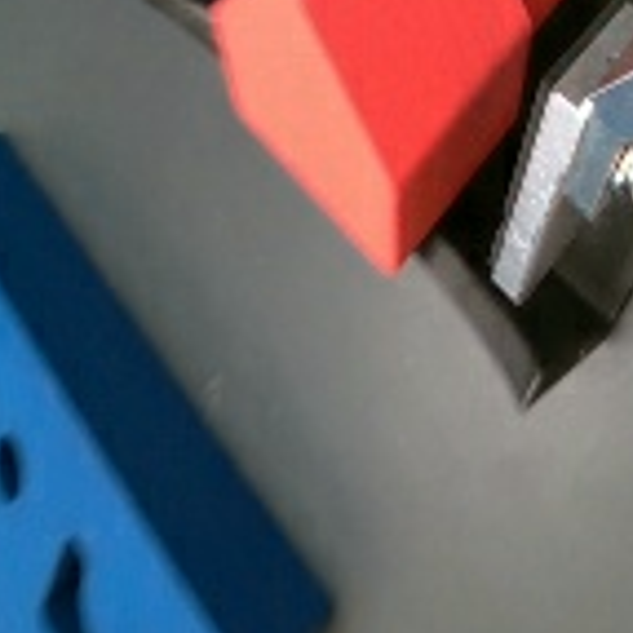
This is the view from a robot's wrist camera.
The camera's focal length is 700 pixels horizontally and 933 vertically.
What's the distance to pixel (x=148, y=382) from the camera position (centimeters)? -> 26.6 cm
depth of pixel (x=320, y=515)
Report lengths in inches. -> 9.6 in
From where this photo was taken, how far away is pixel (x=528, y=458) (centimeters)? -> 20.4 cm
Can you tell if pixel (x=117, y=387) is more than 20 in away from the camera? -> No
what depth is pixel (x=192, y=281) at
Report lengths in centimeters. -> 26.9 cm
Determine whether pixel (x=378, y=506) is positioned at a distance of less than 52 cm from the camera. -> Yes
